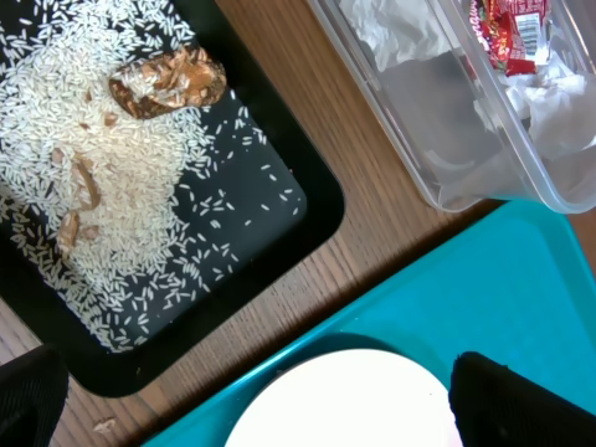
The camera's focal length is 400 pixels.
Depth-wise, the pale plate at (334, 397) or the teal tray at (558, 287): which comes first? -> The pale plate.
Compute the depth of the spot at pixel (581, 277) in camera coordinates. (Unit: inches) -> Approx. 13.6in.
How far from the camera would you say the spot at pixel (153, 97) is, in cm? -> Approx. 22.9cm.
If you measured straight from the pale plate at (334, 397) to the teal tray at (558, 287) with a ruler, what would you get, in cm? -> Approx. 21.0cm.
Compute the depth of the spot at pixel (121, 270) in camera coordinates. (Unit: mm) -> Approx. 245mm.
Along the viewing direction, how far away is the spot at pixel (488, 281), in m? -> Approx. 0.330m.
